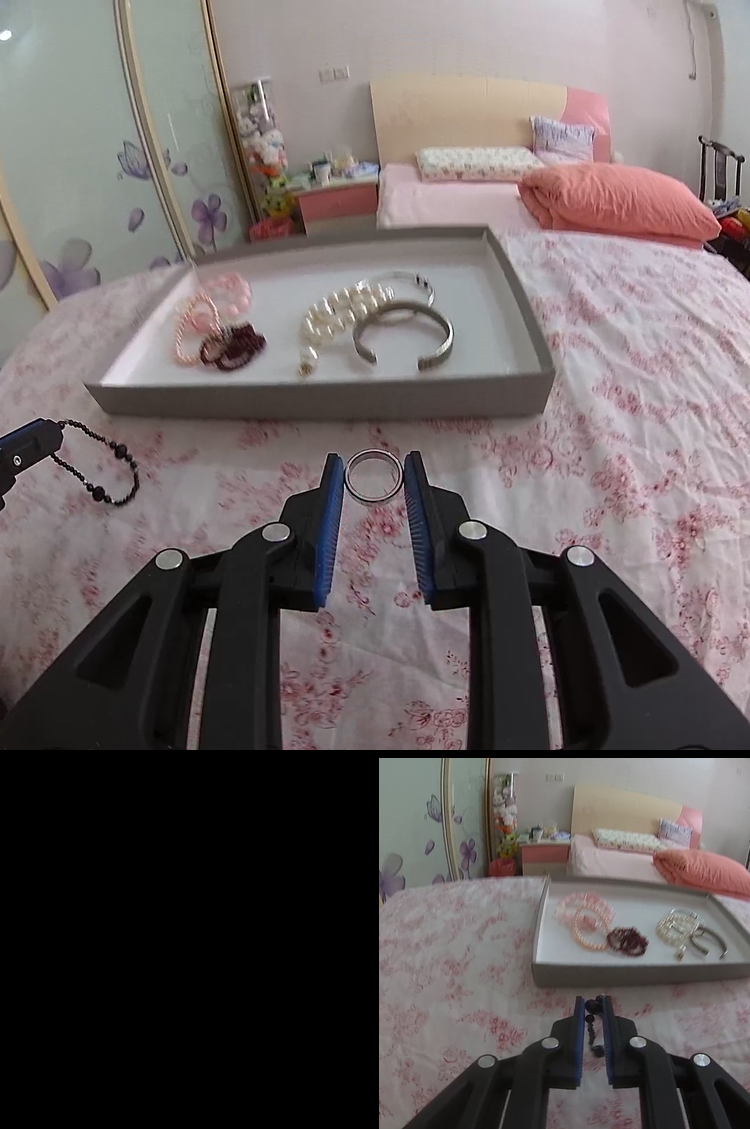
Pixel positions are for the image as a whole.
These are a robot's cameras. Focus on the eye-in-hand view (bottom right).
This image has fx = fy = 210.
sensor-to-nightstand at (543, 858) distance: 180 cm.
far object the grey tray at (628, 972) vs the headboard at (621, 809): The headboard.
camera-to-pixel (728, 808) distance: 155 cm.
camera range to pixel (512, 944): 25 cm.
